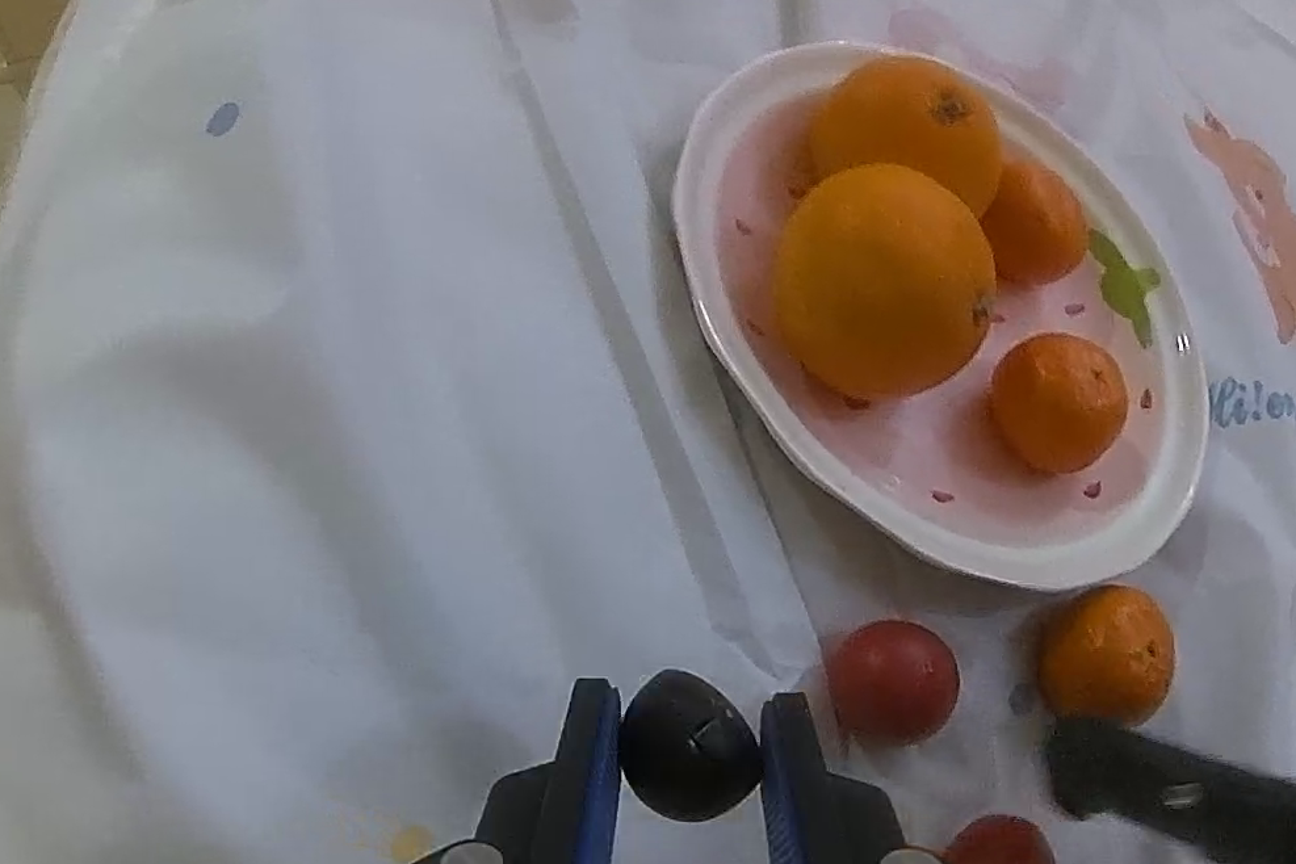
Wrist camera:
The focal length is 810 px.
To push the dark fruit at column 692, row 759 closer to the tangerine at column 1057, row 391, which way in the camera image should the gripper shove it, right or left? right
In standard image coordinates, where y grows downward, which of the dark fruit at column 692, row 759 or the tangerine at column 1057, row 391 has the larger y value? the dark fruit
Which side of the dark fruit at column 692, row 759, right or left, should a spoon go if it must sit between the dark fruit at column 692, row 759 and the tangerine at column 1057, row 391 in the picture? right
Reading the picture downward from its upper edge, which comes last, the large orange at column 881, row 280 or the dark fruit at column 692, row 759? the dark fruit
